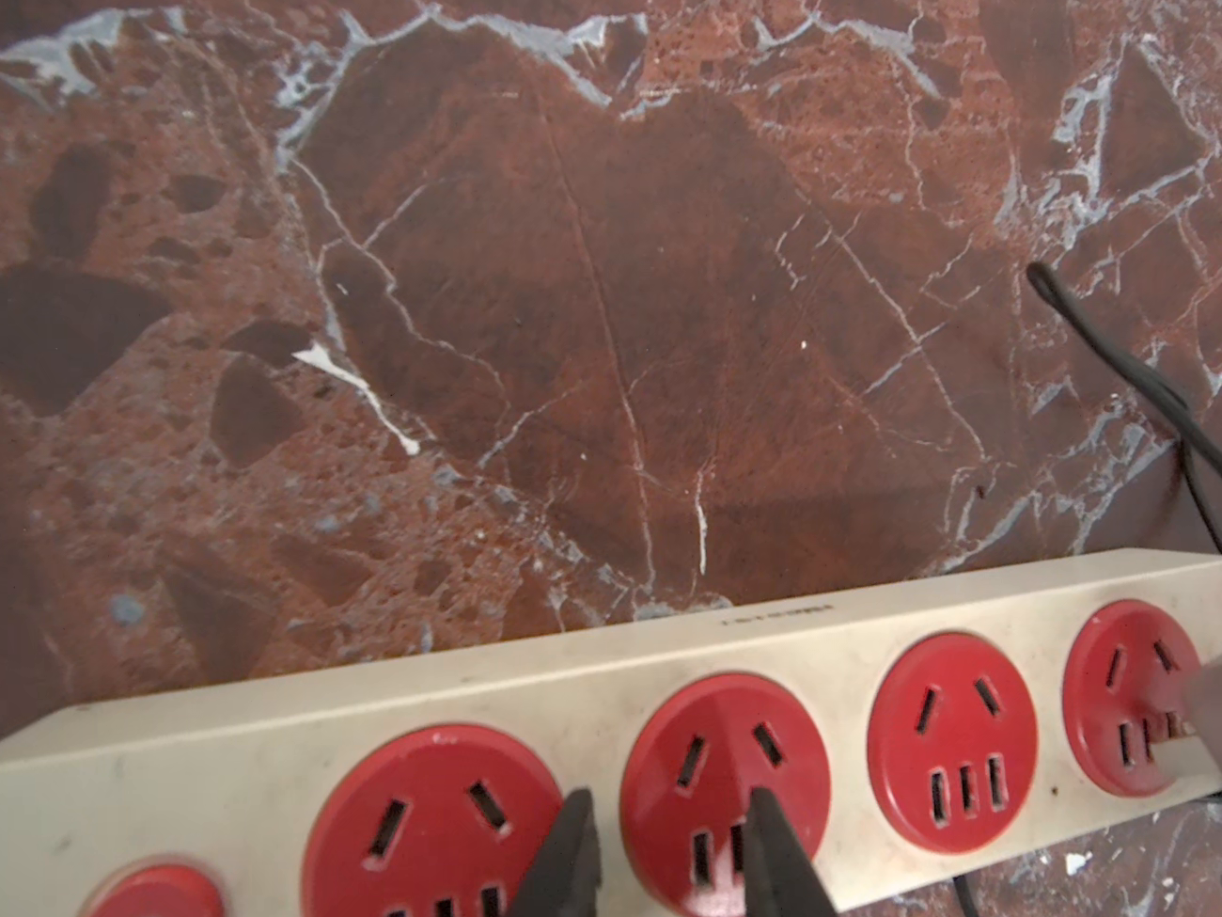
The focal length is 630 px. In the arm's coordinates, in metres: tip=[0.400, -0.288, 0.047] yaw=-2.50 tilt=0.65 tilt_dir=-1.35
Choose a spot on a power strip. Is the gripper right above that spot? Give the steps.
Power strip: at (548, 683)
Going straight down, the gripper lands at: (658, 811)
Offset right in the image ≈ -0.017 m
Offset up in the image ≈ 0.019 m
Image right, in the arm's axes = (cos(yaw), sin(yaw)) = (cos(-2.50), sin(-2.50)) = (-0.801, -0.598)
Image up, in the arm's axes = (-sin(yaw), cos(yaw)) = (0.598, -0.801)
Move = offset right × image right + offset up × image up = -0.017 × (-0.801, -0.598) + 0.019 × (0.598, -0.801) = (0.025, -0.005) m
New position = tip + move = (0.400, -0.288) + (0.025, -0.005) = (0.425, -0.293) m
Length of the move = √(0.025² + (-0.005)²) = 0.025 m
Lined up (within 0.02 m)? 0.025 ≥ 0.02, so no
